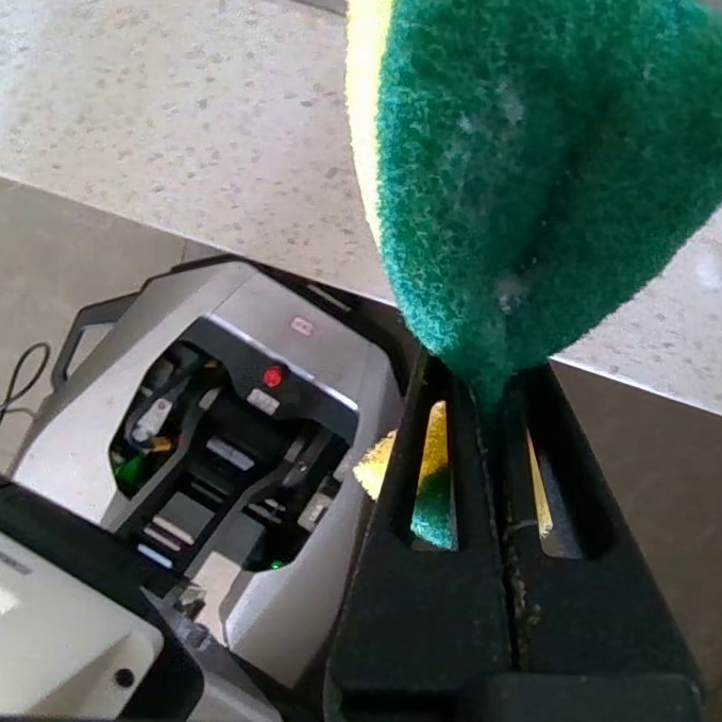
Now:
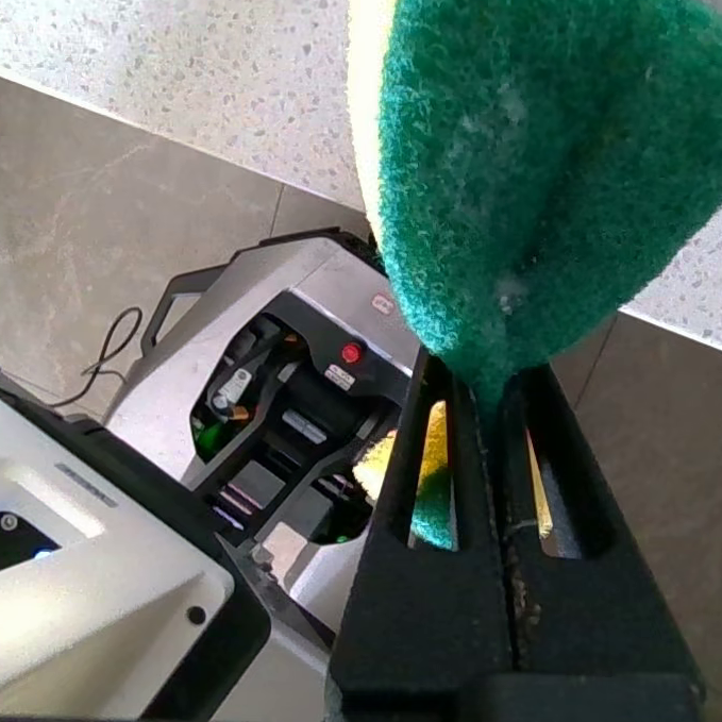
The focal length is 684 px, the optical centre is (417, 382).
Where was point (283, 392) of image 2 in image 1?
[205, 420]
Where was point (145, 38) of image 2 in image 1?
[29, 94]
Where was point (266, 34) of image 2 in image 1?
[159, 89]
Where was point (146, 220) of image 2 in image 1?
[48, 248]
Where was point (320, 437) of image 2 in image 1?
[247, 463]
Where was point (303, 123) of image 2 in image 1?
[204, 178]
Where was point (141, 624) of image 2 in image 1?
[66, 696]
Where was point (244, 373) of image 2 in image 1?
[163, 403]
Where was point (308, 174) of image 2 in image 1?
[213, 230]
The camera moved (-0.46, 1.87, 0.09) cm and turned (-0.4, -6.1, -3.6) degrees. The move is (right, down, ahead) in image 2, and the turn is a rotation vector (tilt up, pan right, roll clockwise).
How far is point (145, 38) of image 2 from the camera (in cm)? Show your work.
Same point in image 1: (29, 94)
Lens distortion: small
With the camera's turn undone = (29, 94) rotated by (0.4, 6.1, 3.6) degrees = (137, 83)
Shift in y = 83 - 38 = 45 px
Pixels from centre = 83 - 382 = -299 px
Depth = (focal length * move down - pixels from centre * move ahead) / shift = (684 * 1.87 - (-299) * 0.09) / 45 = (1279.08 - (-26.91)) / 45 = 1305.99 / 45 = 29.0 cm
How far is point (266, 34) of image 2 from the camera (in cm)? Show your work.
Same point in image 1: (159, 89)
Lens distortion: small
With the camera's turn undone = (159, 89) rotated by (0.4, 6.1, 3.6) degrees = (257, 80)
Shift in y = 80 - 34 = 46 px
Pixels from centre = 80 - 382 = -302 px
Depth = (focal length * move down - pixels from centre * move ahead) / shift = (684 * 1.87 - (-302) * 0.09) / 46 = (1279.08 - (-27.18)) / 46 = 1306.26 / 46 = 28.4 cm
